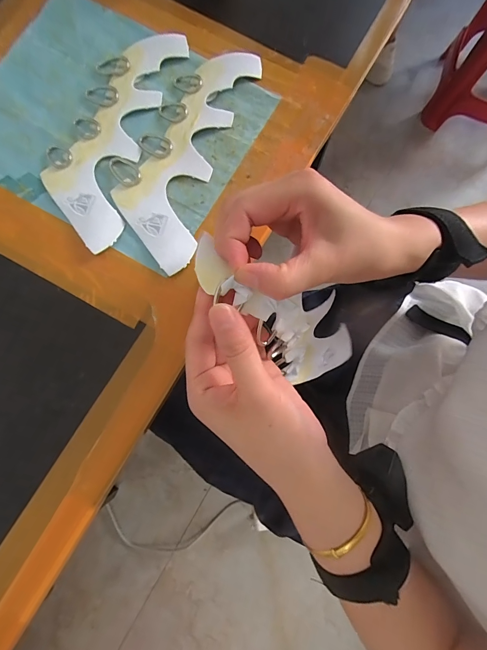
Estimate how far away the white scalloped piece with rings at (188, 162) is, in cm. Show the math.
Edges: (251, 52), (166, 275)
Actual size ~ 21.2 cm
Size in the image = sqrt((251 - 166)**2 + (275 - 52)**2) = 239 px
Focal length ~ 340 px
Depth = focal length * actual size / size in the image = 340 * 21.2 / 239 = 30.2 cm
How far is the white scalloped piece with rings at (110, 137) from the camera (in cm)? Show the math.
Edges: (173, 33), (92, 253)
Actual size ~ 21.1 cm
Size in the image = sqrt((173 - 92)**2 + (253 - 33)**2) = 234 px
Depth = focal length * actual size / size in the image = 340 * 21.1 / 234 = 30.7 cm
